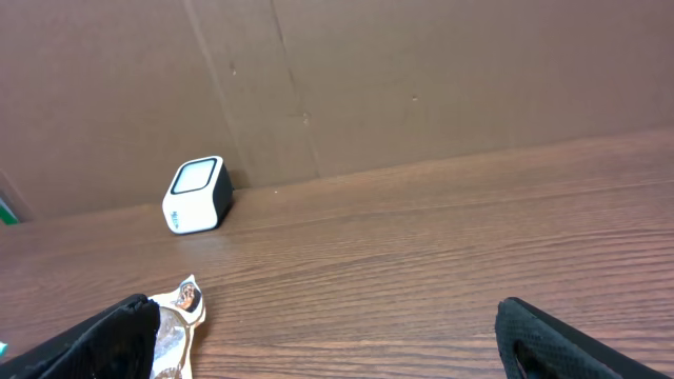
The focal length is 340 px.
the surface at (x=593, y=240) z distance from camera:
34.5 cm.
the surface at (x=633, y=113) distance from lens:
52.5 cm.
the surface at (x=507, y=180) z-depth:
48.9 cm.
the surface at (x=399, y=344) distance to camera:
29.0 cm.
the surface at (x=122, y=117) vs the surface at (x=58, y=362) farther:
The surface at (x=122, y=117).
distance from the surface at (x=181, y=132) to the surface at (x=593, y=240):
67.1 cm.
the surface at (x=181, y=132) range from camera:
67.0 cm.
